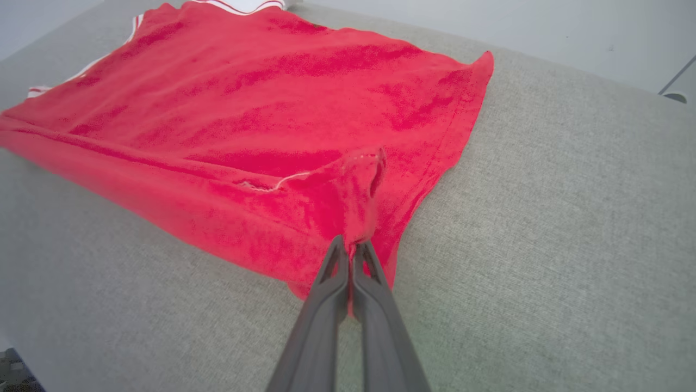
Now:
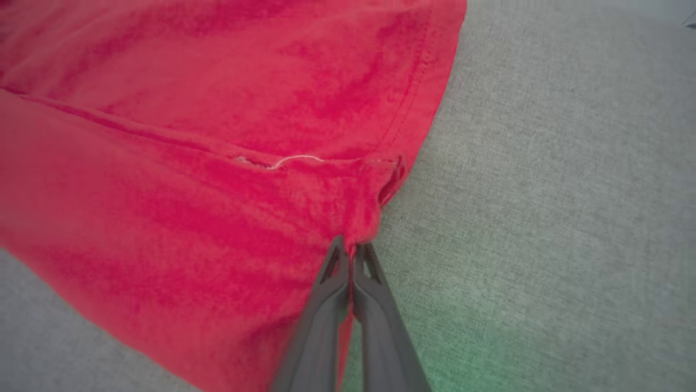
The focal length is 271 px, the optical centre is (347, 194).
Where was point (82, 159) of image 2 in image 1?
[249, 138]
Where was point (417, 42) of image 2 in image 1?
[461, 88]
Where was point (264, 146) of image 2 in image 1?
[368, 139]
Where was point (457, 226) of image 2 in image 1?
[488, 194]
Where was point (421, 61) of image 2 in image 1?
[463, 100]
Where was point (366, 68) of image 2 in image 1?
[430, 101]
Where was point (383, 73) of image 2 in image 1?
[440, 104]
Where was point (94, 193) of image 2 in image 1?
[258, 158]
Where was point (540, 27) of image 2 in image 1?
[541, 86]
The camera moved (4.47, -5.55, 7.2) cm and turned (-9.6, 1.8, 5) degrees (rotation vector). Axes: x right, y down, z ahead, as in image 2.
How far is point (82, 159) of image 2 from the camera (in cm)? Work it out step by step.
In image 1: (249, 138)
Lens distortion: too large to triangulate
Estimated depth ≈ 13.4 cm
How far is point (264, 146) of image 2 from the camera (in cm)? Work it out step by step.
In image 1: (368, 139)
Lens distortion: small
Without the rotation = (368, 139) rotated by (9.6, -1.8, -5) degrees = (353, 88)
Disparity in x = 353 - 264 = 89 px
Pixels from centre = 353 - 347 = 6 px
Depth = (focal length · move right - pixels from centre · move ahead) / disparity = (271 · 4.47 - 6 · 7.2) / 89 = (1211.37 - 43.2) / 89 = 1168.17 / 89 = 13.1 cm
